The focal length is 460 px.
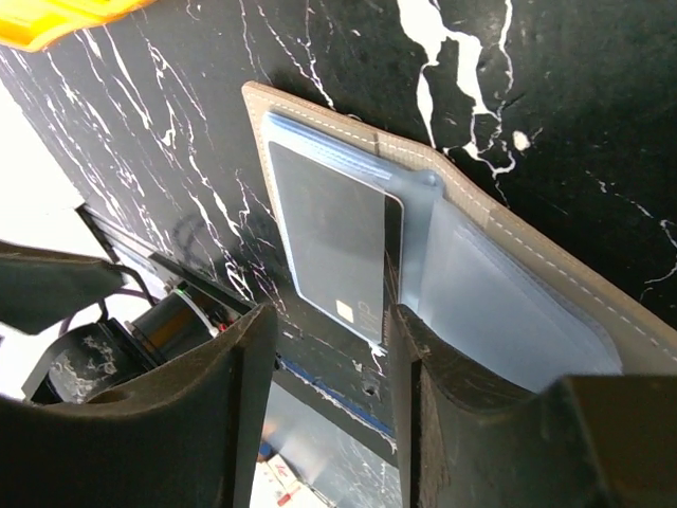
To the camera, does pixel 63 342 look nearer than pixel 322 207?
No

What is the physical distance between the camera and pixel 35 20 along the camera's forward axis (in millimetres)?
196

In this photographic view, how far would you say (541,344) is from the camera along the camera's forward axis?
0.335 ft

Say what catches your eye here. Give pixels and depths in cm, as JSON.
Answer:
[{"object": "open card holder", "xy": [528, 287], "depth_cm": 9.9}, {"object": "dark card", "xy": [337, 233], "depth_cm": 15.9}]

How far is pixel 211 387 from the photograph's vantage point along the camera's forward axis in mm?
81

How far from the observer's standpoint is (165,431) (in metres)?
0.058

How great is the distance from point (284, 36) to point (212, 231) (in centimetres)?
18.4

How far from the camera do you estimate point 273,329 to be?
137 mm

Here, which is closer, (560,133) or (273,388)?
(560,133)

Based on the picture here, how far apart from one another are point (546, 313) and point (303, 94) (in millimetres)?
101

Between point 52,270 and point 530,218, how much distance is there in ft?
0.591

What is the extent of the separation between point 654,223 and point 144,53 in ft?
0.706

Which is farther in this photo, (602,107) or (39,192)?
(39,192)

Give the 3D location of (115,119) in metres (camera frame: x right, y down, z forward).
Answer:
(-0.145, -0.088, 0.303)

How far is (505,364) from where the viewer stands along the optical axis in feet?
0.388

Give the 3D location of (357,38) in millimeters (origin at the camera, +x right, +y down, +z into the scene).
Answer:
(5, -57, 121)

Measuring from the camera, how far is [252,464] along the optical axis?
0.352 ft

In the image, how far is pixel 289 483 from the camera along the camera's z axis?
2.544ft
